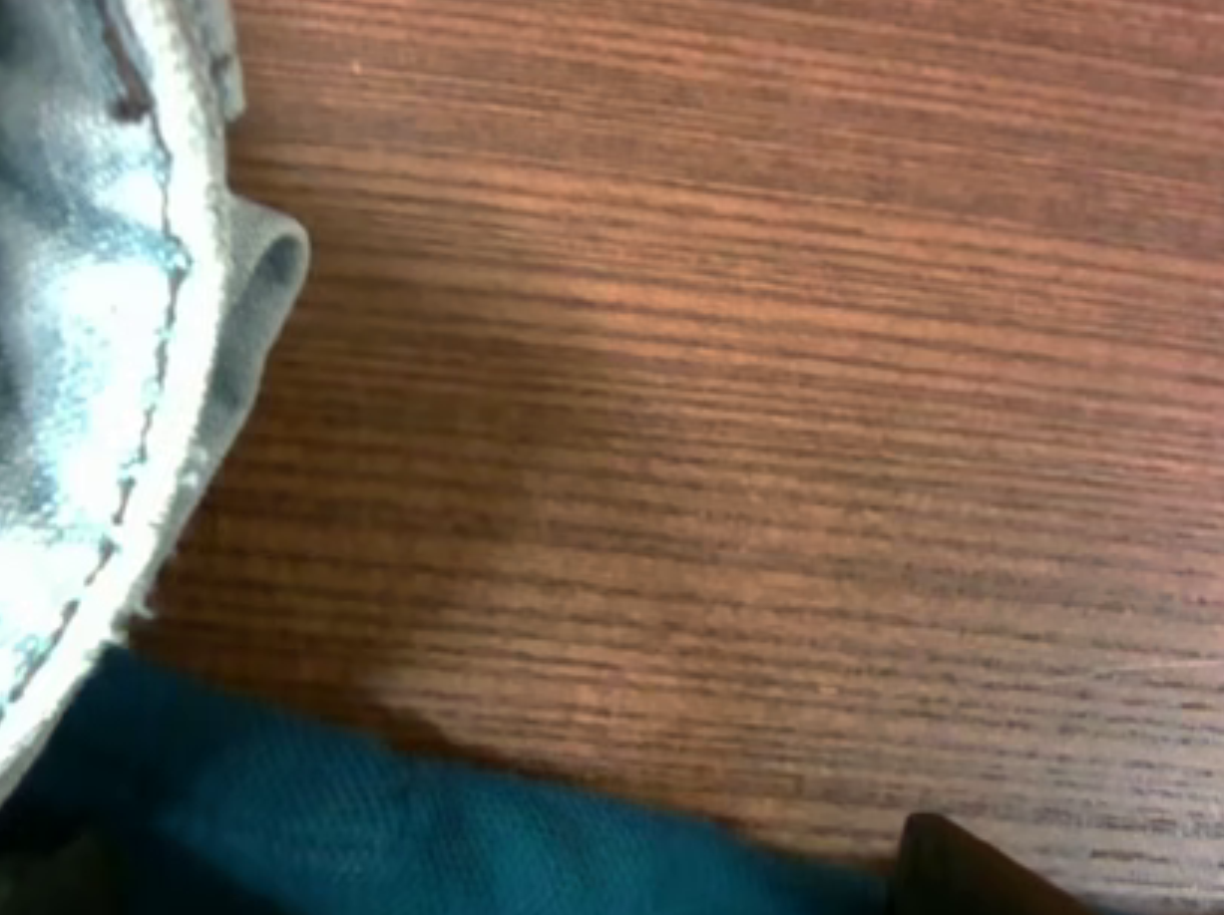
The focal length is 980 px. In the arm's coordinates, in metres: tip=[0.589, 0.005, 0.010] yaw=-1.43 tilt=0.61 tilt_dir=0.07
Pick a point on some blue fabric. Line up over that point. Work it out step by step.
Blue fabric: at (396, 904)
Going straight down, the gripper lands at: (499, 842)
Gap right in the picture ≈ -0.011 m
Gap up in the picture ≈ -0.007 m
Picture right, in the arm's axes = (cos(yaw), sin(yaw)) = (cos(-1.43), sin(-1.43)) = (0.140, -0.990)
Picture up, in the arm's axes = (-sin(yaw), cos(yaw)) = (0.990, 0.140)
Move = gap right × picture right + gap up × picture up = -0.011 × (0.140, -0.990) + (-0.007) × (0.990, 0.140) = (-0.008, 0.010) m
Goal = tip + move = (0.589, 0.005) + (-0.008, 0.010) = (0.581, 0.015) m
Length of the move = √((-0.008)² + 0.010²) = 0.013 m
Lined up before moving (within 0.02 m)? 0.013 < 0.02, so yes
